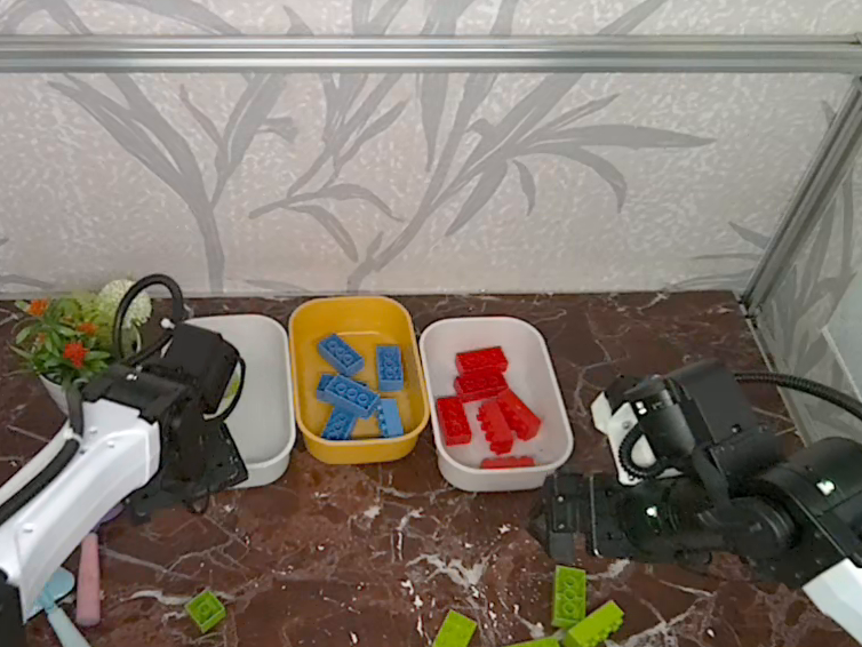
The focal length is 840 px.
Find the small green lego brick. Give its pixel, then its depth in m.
(456, 633), 0.899 m
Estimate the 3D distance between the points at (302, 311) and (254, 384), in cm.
11.7
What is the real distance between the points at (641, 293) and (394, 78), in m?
0.522
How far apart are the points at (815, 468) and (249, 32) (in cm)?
74.7
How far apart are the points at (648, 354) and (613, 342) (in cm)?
5.1
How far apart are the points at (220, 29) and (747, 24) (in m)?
0.602
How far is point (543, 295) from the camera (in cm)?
124.6
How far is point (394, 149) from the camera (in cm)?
108.9
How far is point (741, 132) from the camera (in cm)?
107.1
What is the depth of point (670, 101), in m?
1.037
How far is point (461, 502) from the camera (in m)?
1.018
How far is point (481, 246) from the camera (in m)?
1.215
